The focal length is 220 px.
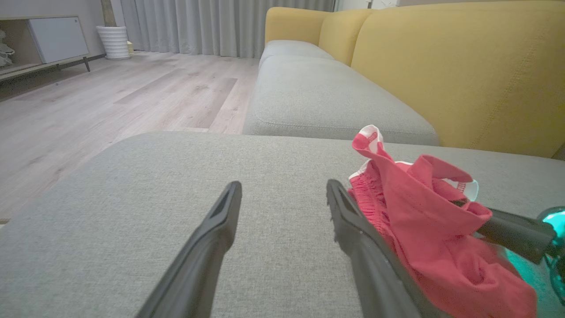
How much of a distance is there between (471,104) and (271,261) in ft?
2.25

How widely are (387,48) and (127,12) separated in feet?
12.35

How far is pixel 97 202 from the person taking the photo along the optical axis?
0.24 m

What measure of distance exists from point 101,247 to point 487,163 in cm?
57.4

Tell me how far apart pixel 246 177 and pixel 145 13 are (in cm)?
402.0

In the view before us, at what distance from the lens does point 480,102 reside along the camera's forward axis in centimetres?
53.9

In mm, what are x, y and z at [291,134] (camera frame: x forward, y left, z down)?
(560, -25, -90)

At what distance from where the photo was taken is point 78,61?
2203 millimetres

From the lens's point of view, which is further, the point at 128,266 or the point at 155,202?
the point at 155,202

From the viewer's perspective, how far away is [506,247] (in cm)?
15.6

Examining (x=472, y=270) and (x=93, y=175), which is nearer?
(x=472, y=270)

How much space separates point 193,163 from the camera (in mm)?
311

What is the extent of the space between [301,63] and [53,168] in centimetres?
121.3

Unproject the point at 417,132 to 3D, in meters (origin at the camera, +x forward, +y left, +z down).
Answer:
(0.589, -0.374, -0.099)

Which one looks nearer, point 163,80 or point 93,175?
point 93,175

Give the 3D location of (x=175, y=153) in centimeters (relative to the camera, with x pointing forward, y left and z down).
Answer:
(33.8, 16.8, -2.5)

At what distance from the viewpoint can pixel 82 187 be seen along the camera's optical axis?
0.26 m

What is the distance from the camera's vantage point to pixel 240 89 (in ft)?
6.31

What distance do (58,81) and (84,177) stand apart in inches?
92.35

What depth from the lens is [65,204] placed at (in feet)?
0.78

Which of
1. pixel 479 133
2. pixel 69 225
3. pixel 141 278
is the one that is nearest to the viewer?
pixel 141 278

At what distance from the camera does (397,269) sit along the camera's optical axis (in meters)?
0.06

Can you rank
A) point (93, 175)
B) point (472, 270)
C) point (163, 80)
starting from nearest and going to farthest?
1. point (472, 270)
2. point (93, 175)
3. point (163, 80)
